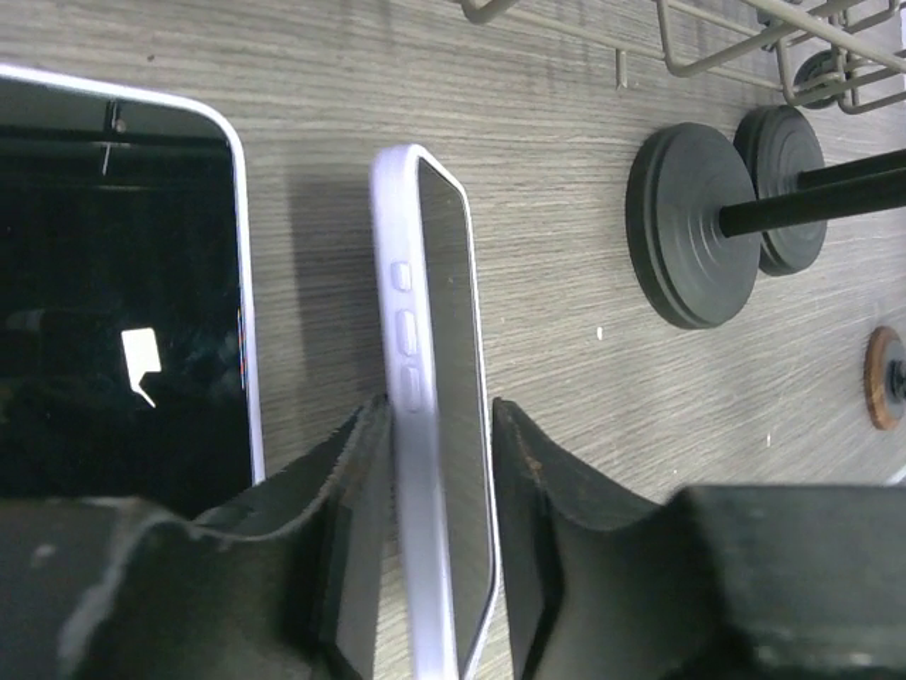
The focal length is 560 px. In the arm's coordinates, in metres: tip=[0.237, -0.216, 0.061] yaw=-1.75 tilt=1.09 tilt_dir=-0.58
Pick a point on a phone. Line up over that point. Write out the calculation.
Phone: at (442, 312)
Going straight down, the gripper lands at: (441, 411)
Gap right in the image ≈ 0.000 m
Gap up in the image ≈ 0.027 m
Image right, in the arm's axes = (cos(yaw), sin(yaw)) = (cos(-1.75), sin(-1.75)) = (-0.178, -0.984)
Image up, in the arm's axes = (-sin(yaw), cos(yaw)) = (0.984, -0.178)
Move = gap right × image right + gap up × image up = 0.000 × (-0.178, -0.984) + 0.027 × (0.984, -0.178) = (0.027, -0.005) m
New position = tip + move = (0.237, -0.216) + (0.027, -0.005) = (0.264, -0.221) m
Length of the move = √(0.027² + (-0.005)²) = 0.027 m
Lined up before the move (within 0.02 m)? 0.027 ≥ 0.02, so no
